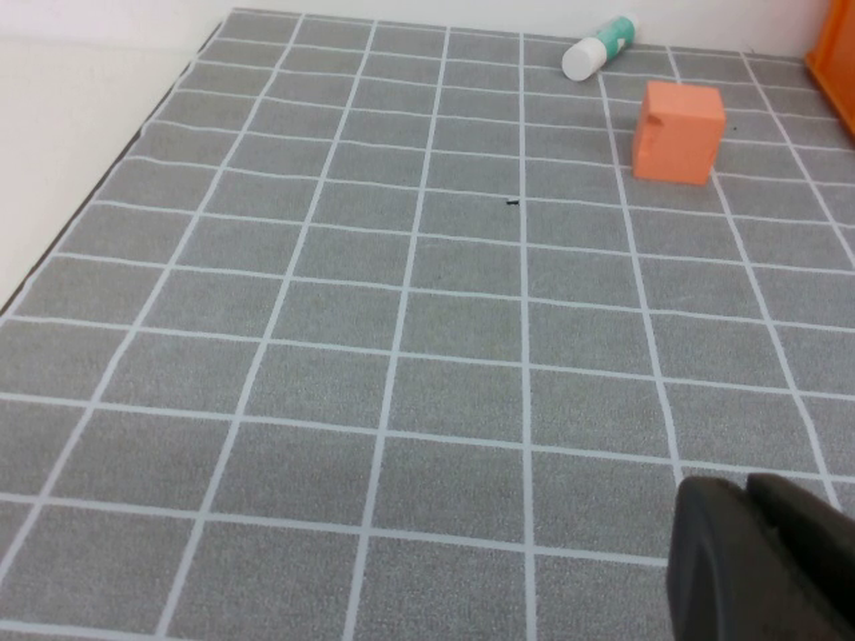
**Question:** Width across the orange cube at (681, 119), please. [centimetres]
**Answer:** The orange cube at (681, 119): about 4.0cm.

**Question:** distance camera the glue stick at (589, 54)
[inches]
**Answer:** It's roughly 19.6in from the lens.

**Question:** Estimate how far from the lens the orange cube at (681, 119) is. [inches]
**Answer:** About 15.5in.

